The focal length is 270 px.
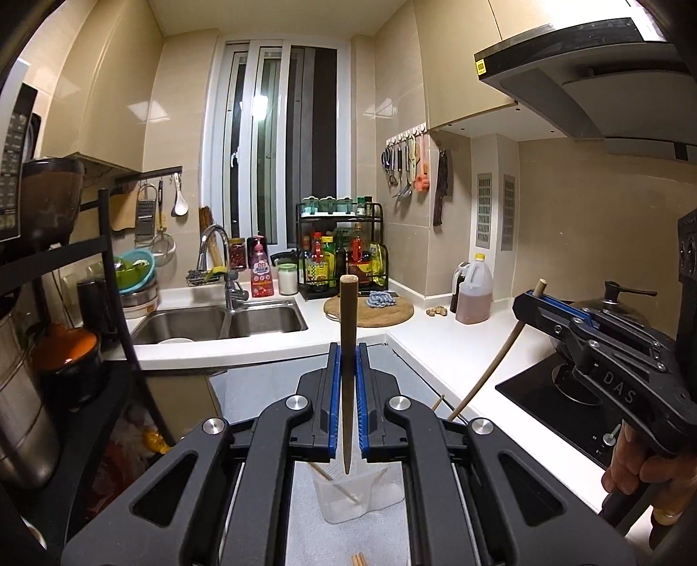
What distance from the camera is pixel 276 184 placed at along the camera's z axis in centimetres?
125.5

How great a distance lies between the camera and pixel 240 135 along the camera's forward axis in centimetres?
113.8

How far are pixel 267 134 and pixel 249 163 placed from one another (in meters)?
0.179

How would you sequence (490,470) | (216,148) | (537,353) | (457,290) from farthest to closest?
(216,148), (457,290), (537,353), (490,470)

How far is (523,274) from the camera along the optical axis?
92.1 centimetres

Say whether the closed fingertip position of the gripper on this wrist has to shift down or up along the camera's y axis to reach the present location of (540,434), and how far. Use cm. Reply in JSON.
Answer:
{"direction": "down", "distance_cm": 26.0}

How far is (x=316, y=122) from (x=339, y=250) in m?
0.708

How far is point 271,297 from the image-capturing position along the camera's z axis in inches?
47.57

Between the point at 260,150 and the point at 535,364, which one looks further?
the point at 260,150

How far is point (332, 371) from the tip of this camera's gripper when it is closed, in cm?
3.2

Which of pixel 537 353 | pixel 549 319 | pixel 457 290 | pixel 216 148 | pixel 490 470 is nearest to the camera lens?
pixel 490 470

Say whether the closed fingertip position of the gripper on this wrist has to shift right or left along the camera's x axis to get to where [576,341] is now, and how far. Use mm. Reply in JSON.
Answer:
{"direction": "right", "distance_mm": 115}

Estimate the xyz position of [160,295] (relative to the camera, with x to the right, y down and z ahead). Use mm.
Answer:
(-923, 60, 1074)

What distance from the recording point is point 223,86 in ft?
3.365

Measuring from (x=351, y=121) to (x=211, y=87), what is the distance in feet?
2.577

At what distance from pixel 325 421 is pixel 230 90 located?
1.576m

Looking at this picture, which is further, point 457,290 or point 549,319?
point 457,290

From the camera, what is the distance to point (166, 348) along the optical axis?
68.9 centimetres

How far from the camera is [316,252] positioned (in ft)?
3.807

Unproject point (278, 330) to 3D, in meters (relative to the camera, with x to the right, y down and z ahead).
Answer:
(-0.300, 0.199, 1.093)

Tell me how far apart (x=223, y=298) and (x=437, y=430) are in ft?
4.160

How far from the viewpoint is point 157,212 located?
38.85 inches

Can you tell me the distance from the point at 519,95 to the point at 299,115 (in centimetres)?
110.4

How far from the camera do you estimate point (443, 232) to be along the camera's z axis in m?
0.960

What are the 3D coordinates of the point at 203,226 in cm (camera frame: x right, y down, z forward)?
(-69.0, -27.0, 111.6)

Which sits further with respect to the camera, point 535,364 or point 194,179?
point 194,179

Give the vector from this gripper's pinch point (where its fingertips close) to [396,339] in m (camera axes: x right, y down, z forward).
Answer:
(0.146, 0.139, 0.674)
